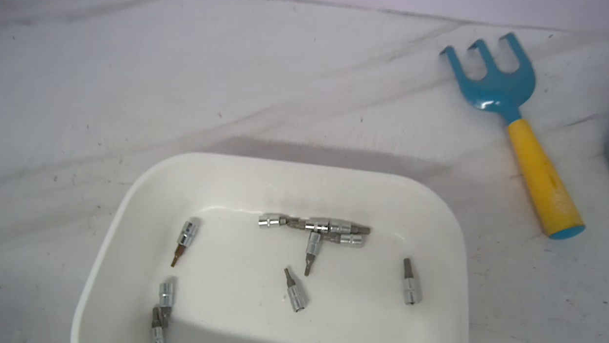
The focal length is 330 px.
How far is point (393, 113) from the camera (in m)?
0.34
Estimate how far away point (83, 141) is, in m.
0.36
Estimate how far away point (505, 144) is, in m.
0.31
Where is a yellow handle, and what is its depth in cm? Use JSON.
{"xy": [557, 212], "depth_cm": 25.9}
